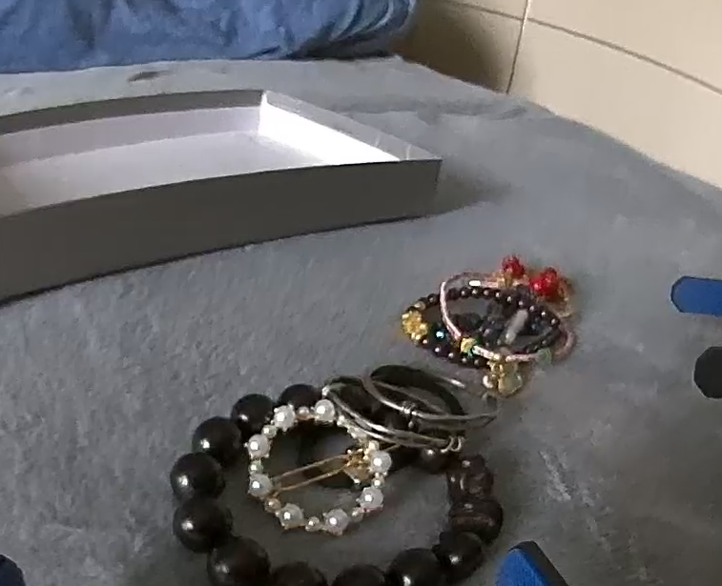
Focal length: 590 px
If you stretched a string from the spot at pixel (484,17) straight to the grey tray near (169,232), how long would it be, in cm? 173.1 centimetres
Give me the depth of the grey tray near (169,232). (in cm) 24.3 centimetres
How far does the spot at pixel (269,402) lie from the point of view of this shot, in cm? 16.7 centimetres
